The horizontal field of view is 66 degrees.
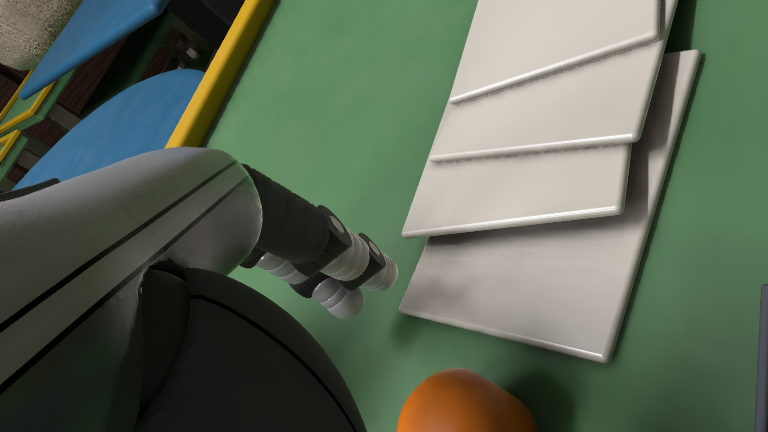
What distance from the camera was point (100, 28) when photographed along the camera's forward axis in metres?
1.515

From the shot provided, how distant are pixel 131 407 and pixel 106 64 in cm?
390.8

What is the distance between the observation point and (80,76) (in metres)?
3.392

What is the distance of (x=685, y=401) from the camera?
0.152 metres

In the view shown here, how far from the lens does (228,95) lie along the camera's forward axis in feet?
1.566

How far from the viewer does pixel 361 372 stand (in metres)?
0.230

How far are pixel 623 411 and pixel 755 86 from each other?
0.361ft

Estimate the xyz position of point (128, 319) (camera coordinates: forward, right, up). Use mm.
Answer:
(73, -32, -13)

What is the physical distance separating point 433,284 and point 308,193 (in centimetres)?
12.2

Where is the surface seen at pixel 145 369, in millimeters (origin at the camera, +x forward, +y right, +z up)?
(78, -31, -20)

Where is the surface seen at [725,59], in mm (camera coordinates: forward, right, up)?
(197, 114, 52)

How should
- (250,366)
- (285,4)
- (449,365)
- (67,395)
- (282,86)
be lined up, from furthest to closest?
(285,4) > (282,86) > (449,365) > (250,366) > (67,395)

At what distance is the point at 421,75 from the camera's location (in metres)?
0.310

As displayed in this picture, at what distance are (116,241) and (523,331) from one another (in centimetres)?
14.0

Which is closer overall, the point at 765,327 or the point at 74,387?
the point at 74,387

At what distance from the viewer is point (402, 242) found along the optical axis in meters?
0.253

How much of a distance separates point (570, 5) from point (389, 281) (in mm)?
136

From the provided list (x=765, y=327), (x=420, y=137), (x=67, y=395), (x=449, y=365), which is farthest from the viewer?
(x=420, y=137)

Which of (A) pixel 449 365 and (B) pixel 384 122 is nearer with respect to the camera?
(A) pixel 449 365

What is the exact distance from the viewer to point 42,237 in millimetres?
70

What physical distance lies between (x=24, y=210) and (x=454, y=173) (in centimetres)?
17.6

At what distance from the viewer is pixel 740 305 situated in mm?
156

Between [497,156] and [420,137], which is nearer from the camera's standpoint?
[497,156]
